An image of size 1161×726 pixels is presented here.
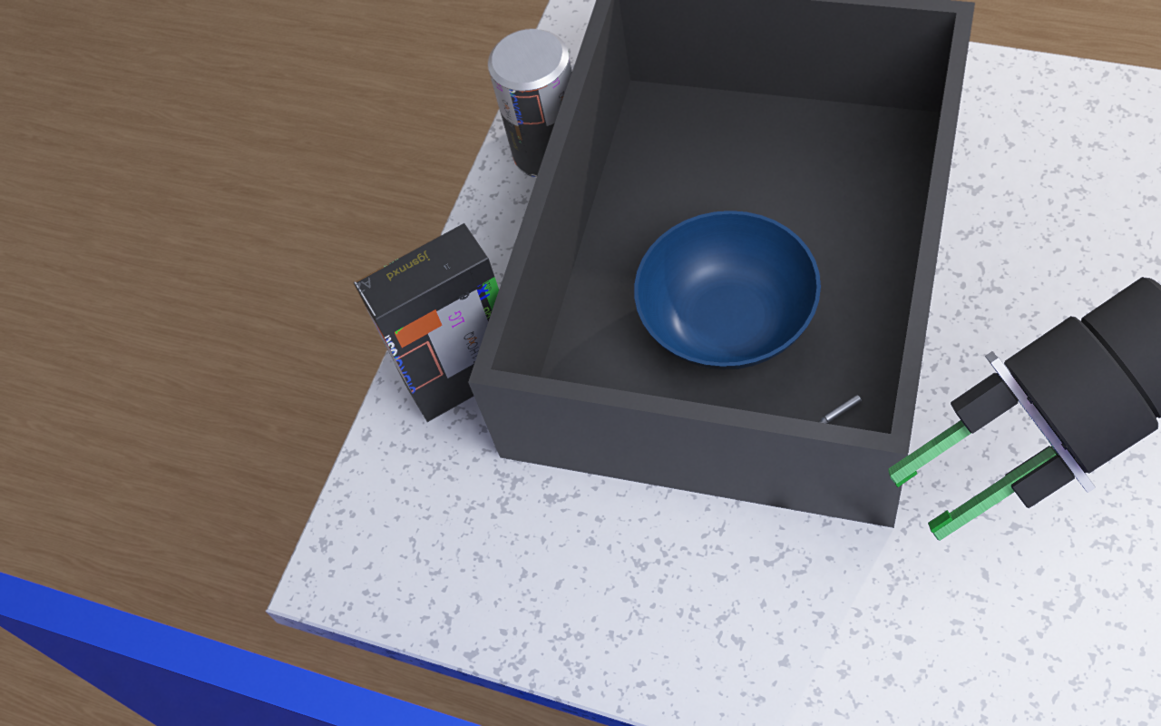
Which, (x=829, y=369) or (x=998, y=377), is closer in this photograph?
(x=998, y=377)

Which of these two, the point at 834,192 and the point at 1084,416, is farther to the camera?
the point at 834,192

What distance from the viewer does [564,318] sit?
105.8 cm

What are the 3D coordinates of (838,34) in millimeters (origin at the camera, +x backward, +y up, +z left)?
(-1064, 270, -212)

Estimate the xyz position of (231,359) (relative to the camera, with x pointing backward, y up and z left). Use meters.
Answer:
(-2.052, 0.005, 0.552)

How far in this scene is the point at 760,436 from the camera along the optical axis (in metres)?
0.861

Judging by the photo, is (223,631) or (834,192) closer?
(834,192)

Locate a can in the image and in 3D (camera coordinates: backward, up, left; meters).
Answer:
[530, 91], at (-1.035, 0.217, 0.040)

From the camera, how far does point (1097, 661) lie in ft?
2.849

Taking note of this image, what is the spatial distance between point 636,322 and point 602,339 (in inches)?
1.21

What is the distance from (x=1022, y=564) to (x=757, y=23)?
48.2cm

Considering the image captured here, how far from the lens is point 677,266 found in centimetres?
104.5

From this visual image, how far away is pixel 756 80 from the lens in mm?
1136

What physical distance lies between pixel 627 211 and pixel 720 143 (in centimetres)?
10.5

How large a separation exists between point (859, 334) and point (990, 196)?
173mm

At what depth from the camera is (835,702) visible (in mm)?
877

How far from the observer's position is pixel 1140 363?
2.361ft

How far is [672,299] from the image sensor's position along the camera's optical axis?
1040 millimetres
